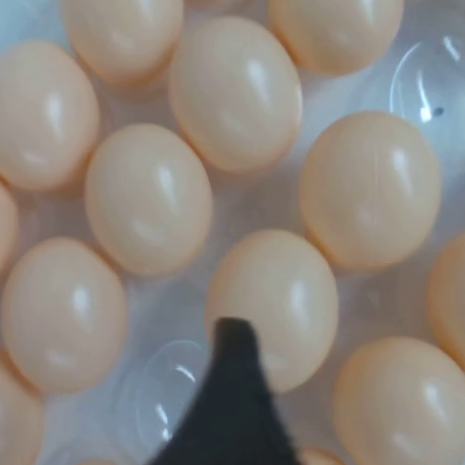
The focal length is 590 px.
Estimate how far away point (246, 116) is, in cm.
18.3
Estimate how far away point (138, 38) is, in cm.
18.9
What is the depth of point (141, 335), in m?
0.225
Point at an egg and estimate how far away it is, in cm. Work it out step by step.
Location: (272, 301)
Edge pixels: (221, 262), (330, 347)
Size in the image = sqrt((330 - 221)^2 + (347 - 262)^2) = 138 px
Actual size: about 4.2 cm
Distance = focal length * actual size / size in the image = 590 * 4.2 / 138 = 18.0 cm
